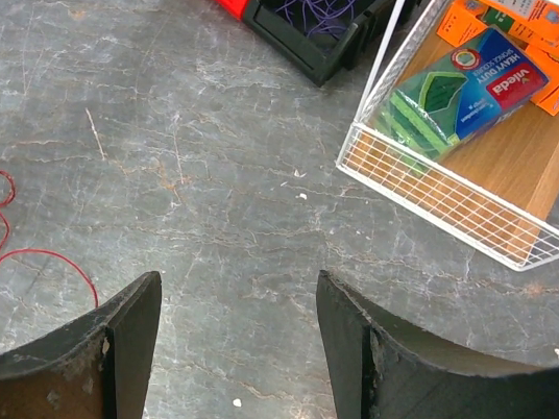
**Question:** Does the end effector need a leftward or rightward shift to align with the orange box located at <548, 19>?
**Answer:** right

**Question:** if the hand moves 600mm straight ahead, does it still fall short of the orange box located at <548, 19>
Yes or no?
**Answer:** no

